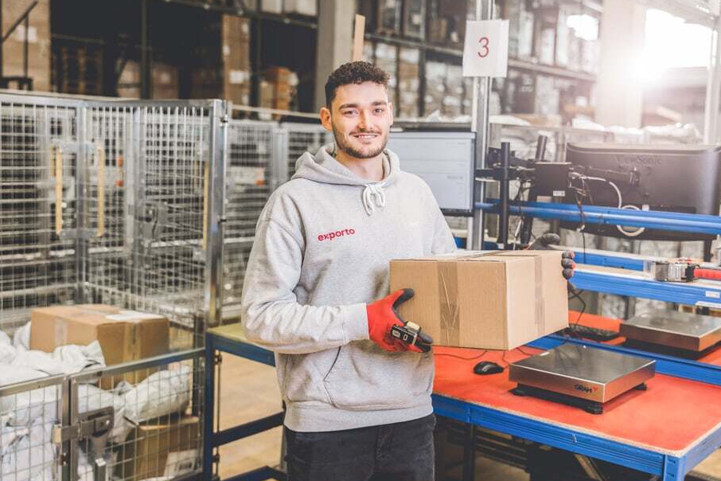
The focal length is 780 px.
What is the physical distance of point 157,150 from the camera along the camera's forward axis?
380 centimetres

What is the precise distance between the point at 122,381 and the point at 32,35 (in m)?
3.12

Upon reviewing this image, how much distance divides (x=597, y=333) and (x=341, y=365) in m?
1.32

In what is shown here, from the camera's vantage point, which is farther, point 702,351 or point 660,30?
point 660,30

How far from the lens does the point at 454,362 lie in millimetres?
2528

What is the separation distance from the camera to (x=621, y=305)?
4980 millimetres

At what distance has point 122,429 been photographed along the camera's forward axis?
267cm

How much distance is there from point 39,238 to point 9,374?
4.22 feet

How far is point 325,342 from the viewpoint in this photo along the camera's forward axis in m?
1.64

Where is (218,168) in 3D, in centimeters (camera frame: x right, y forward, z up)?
(-51, 280, 26)

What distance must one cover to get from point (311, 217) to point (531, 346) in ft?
4.28

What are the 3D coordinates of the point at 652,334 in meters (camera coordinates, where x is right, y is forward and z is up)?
(0.97, 2.58, -0.31)

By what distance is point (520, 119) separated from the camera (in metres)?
5.31

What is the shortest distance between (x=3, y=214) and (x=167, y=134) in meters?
0.87

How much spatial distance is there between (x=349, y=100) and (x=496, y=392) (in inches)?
37.5

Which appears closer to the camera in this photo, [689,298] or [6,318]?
[689,298]

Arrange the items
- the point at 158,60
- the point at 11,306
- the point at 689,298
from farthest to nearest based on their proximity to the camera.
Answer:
1. the point at 158,60
2. the point at 11,306
3. the point at 689,298

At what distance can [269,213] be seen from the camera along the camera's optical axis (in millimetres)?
1763

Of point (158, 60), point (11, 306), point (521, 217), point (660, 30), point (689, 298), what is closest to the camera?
point (689, 298)

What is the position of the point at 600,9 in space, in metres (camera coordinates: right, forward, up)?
(3.58, 11.69, 3.45)

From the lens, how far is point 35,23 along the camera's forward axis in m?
5.04

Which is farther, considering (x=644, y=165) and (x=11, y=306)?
(x=11, y=306)

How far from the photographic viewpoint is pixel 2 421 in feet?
7.72
